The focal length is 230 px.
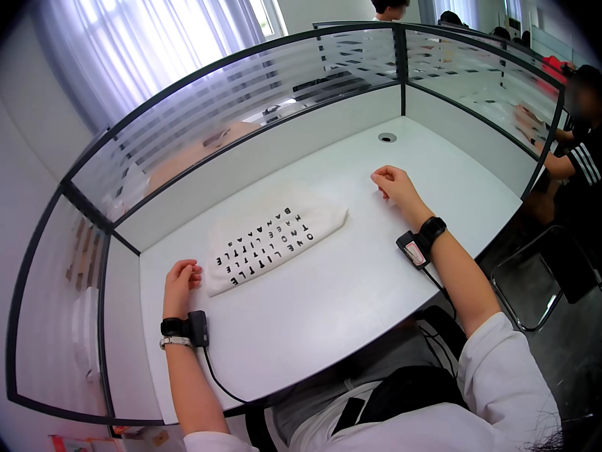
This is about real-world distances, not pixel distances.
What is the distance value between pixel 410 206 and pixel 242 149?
1.909 feet

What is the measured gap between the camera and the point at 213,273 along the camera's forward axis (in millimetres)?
456

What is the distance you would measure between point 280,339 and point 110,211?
0.568 metres

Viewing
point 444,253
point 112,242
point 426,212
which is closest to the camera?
point 444,253

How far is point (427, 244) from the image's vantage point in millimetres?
366

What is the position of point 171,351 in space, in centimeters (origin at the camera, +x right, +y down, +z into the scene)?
(-23.1, 22.1, 32.1)

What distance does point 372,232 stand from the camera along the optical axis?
0.446 metres

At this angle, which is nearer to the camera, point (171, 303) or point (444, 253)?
point (444, 253)

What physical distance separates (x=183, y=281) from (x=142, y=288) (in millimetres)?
215

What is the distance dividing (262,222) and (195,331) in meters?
0.283

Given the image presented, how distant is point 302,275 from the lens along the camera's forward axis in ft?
1.376

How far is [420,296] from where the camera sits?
1.154 feet

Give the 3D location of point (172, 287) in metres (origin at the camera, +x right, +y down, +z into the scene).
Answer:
(-0.260, 0.120, 0.403)

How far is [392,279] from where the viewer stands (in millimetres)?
380

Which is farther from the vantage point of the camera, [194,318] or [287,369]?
[194,318]

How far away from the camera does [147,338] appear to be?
1.359 feet

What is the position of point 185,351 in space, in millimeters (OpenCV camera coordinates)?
(-211, 226, 338)

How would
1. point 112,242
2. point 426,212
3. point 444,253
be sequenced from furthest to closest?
point 112,242 → point 426,212 → point 444,253

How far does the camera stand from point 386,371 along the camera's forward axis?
0.385 m

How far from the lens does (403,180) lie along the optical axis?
421 millimetres

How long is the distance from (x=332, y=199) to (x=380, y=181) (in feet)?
0.408

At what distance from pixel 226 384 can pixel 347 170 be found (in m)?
0.567

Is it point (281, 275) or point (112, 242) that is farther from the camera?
point (112, 242)
